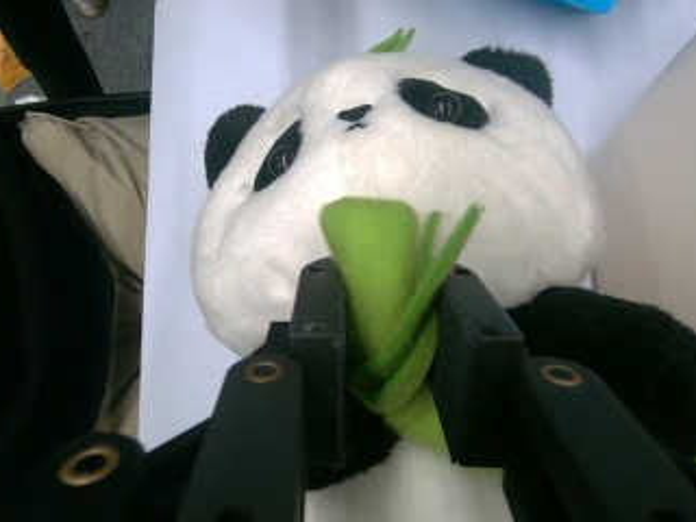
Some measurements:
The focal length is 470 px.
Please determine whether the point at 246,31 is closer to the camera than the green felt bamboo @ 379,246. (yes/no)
no
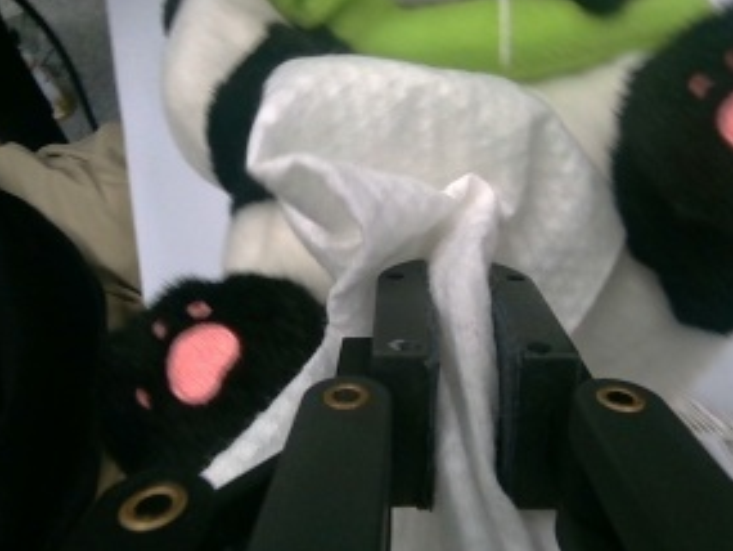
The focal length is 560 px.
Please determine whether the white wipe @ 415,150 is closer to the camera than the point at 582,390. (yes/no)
no
